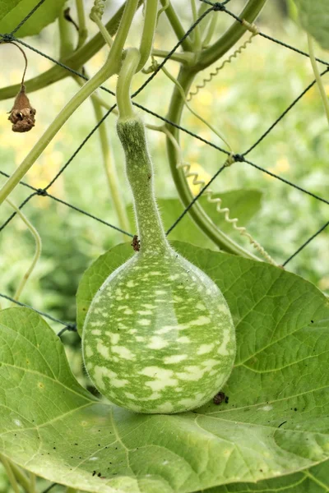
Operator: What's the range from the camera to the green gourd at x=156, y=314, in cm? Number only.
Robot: 52
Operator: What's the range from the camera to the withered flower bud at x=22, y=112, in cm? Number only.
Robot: 54
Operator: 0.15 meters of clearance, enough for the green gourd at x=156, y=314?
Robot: yes
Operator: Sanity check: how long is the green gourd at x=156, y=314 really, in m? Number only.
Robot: 0.17
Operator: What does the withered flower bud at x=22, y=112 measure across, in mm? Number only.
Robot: 15
